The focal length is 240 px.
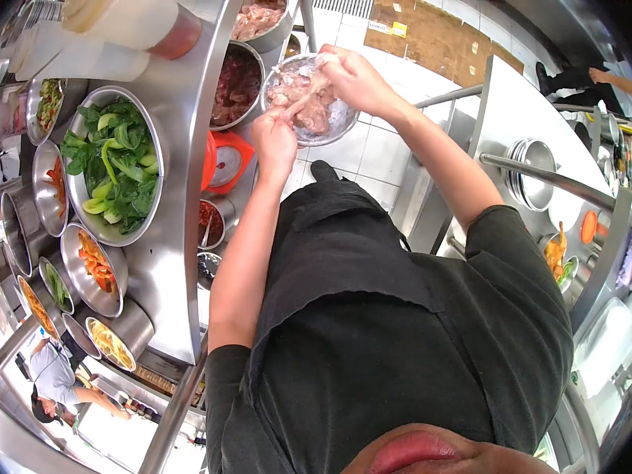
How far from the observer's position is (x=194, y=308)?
351mm

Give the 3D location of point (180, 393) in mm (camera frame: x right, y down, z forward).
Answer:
(-242, 285, 324)

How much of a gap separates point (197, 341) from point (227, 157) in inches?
15.71

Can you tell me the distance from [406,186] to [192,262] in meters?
1.134

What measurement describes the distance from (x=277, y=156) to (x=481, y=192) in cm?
29.8

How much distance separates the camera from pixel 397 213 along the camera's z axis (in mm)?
1277

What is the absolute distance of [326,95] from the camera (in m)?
0.367

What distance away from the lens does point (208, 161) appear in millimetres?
403

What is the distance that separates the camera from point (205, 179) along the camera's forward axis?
0.417 m

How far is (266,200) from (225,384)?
25.4 centimetres

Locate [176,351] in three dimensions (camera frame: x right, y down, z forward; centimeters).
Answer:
(-26.1, 21.7, 36.8)

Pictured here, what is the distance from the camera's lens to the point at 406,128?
0.291 meters

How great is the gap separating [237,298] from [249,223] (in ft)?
0.357

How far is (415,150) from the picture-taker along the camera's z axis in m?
0.318

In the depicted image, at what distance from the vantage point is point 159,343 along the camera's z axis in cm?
36.7

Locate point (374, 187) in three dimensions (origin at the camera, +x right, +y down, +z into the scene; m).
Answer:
(0.347, -0.289, 1.384)

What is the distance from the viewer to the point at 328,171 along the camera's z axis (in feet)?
4.536
